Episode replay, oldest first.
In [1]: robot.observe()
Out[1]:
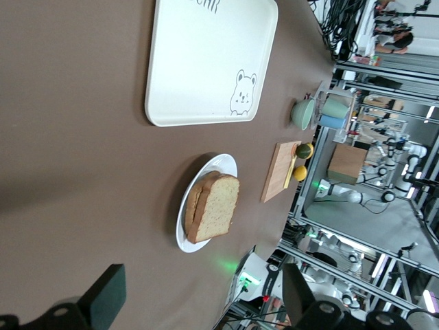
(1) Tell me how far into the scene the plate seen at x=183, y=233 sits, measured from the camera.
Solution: 53.7 centimeters
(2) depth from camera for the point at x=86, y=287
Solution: 37.8 centimeters
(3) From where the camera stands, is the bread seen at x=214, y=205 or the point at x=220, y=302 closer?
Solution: the bread seen at x=214, y=205
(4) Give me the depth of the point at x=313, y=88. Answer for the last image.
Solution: 120.6 centimeters
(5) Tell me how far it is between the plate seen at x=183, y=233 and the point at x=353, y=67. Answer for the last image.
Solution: 134.8 centimeters
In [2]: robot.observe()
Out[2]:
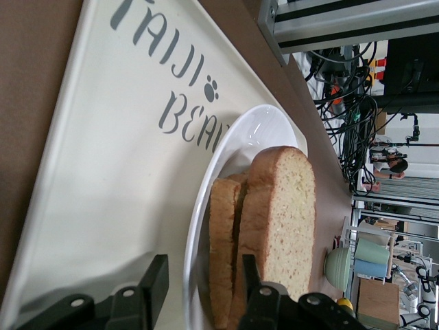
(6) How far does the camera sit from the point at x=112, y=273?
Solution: 13.8 centimeters
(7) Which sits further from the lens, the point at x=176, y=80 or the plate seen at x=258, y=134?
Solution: the plate seen at x=258, y=134
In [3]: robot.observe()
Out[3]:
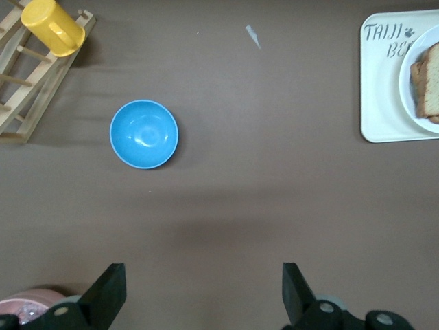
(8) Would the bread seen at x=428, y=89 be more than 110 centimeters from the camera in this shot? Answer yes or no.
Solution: no
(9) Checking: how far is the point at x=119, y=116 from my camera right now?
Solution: 52.3 centimeters
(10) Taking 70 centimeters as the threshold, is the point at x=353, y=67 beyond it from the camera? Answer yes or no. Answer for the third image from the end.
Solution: yes
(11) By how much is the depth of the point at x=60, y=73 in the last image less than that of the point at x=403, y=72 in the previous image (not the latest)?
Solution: 24.0 centimeters
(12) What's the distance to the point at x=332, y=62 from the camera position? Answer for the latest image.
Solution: 56.1 centimeters
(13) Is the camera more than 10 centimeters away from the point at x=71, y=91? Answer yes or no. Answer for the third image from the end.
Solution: yes
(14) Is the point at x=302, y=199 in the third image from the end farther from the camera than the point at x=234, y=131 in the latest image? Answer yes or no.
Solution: yes
